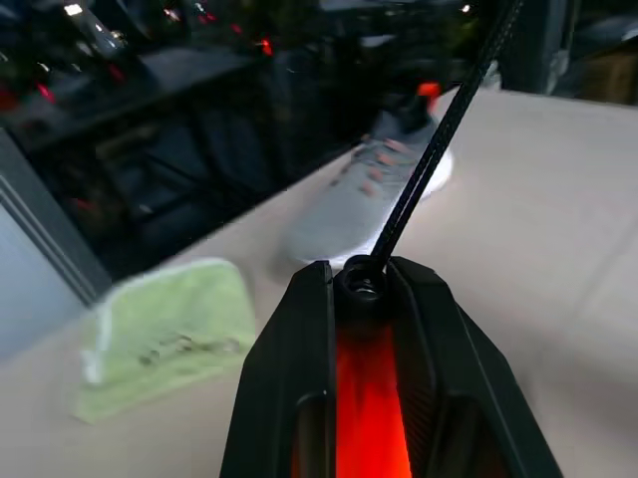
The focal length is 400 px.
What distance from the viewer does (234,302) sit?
358mm

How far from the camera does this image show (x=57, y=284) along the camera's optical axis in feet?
1.901

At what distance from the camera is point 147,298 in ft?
1.200

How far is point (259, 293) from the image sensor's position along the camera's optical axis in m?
0.407

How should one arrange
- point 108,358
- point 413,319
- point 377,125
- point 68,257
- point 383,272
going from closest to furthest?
point 413,319 → point 383,272 → point 108,358 → point 377,125 → point 68,257

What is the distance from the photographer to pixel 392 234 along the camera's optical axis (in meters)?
0.103

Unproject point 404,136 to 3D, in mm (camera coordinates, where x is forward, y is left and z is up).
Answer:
(421, -91, 114)

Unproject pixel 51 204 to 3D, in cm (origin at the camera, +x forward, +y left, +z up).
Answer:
(56.8, 39.0, 5.7)

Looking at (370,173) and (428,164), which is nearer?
(428,164)

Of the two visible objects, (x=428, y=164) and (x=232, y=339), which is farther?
(x=232, y=339)

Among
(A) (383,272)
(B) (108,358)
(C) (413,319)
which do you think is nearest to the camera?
(C) (413,319)

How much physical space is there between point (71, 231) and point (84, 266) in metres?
0.056

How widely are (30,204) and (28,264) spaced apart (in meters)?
0.087

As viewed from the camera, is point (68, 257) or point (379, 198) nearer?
point (379, 198)

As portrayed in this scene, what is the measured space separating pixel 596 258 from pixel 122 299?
0.440m

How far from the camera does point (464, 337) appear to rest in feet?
0.222

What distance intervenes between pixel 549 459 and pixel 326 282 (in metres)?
0.048

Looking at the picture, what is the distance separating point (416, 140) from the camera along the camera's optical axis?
424 millimetres

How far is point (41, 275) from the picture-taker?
1.853ft

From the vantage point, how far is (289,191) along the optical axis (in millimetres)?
523

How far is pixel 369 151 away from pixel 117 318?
0.293 m

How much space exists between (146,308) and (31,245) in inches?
12.40

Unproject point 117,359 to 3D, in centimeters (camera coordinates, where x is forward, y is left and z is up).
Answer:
(32.4, 16.7, -9.7)
